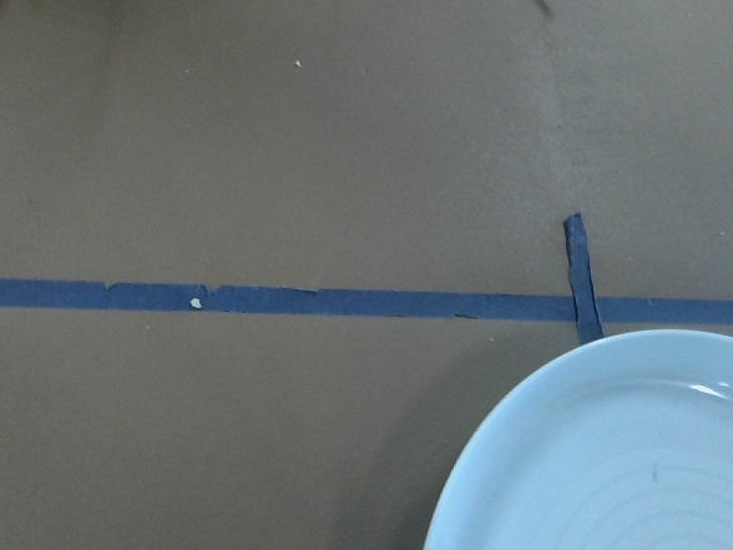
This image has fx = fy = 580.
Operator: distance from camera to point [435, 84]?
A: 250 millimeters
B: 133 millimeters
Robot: A
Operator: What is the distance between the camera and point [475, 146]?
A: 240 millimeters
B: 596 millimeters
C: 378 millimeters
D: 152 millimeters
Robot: A
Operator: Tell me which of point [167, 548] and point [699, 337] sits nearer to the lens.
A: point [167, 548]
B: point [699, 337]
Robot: A
